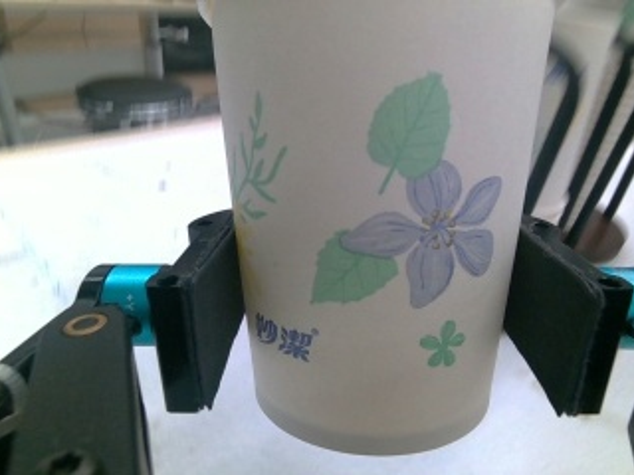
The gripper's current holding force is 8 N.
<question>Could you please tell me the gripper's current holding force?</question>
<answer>8 N</answer>
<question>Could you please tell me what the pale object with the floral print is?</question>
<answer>A paper cup</answer>
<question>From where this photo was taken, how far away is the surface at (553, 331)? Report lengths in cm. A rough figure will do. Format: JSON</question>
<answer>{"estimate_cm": 8}</answer>
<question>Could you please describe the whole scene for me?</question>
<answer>A pale paper cup printed with a purple flower and green leaves is held between the two black pads of a gripper. It is above a bright white surface. The background is blurry, with a dark round object at the left and dark bars at the right.</answer>
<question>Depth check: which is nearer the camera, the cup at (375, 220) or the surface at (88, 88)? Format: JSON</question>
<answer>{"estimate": "cup at (375, 220)"}</answer>
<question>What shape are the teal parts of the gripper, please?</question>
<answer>Cylindrical</answer>
